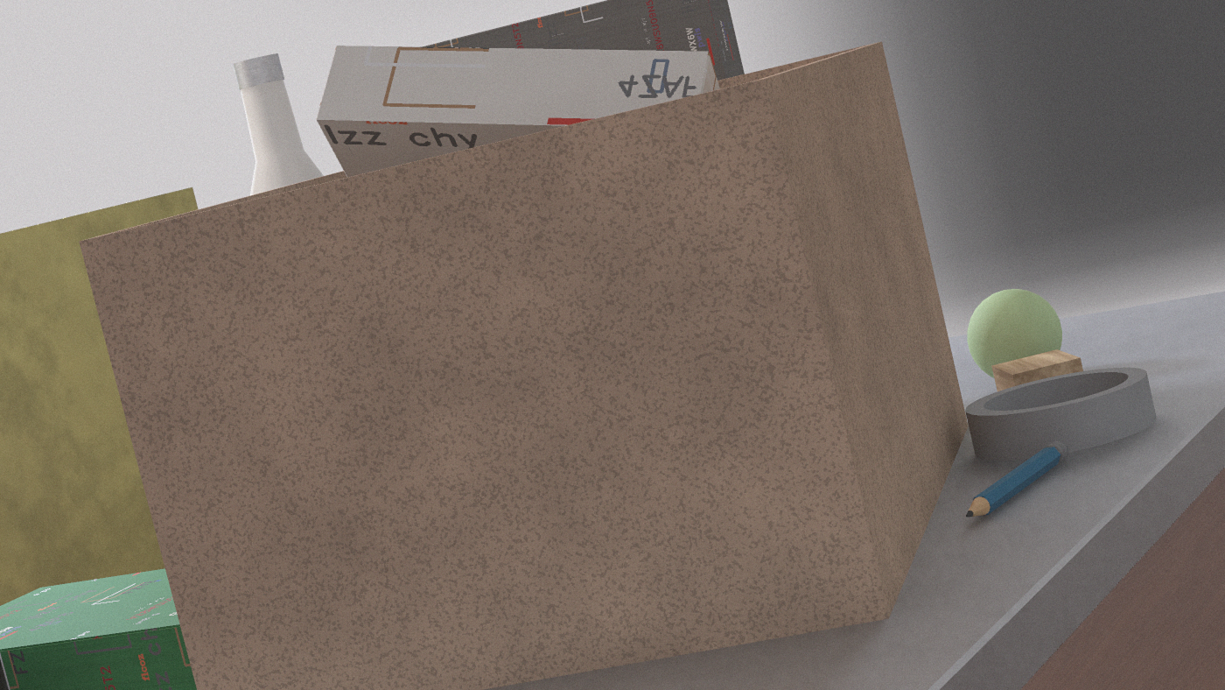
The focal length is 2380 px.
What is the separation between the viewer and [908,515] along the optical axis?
105.4 centimetres

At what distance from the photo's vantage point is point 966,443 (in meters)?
1.28

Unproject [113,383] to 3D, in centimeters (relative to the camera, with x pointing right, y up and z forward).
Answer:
(-39.4, -3.0, 187.6)

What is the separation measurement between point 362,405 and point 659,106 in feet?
0.58

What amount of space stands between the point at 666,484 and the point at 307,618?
0.17 m

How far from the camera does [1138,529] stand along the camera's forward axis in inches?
42.04

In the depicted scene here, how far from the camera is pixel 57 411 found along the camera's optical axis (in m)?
1.82

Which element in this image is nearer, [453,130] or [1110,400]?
[453,130]

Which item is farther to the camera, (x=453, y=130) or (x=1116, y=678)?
(x=1116, y=678)

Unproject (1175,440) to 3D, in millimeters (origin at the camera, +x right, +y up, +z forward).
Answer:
(274, -47, 1159)

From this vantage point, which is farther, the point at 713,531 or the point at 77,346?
the point at 77,346

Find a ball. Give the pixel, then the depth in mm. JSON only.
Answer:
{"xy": [1012, 328], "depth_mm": 1407}

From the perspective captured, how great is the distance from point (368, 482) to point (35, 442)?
0.87 meters

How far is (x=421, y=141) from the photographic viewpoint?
1.04m

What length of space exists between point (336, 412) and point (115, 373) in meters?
0.10

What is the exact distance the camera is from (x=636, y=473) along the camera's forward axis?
3.159ft

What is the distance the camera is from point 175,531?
3.323 ft

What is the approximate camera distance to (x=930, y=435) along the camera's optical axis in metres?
1.18
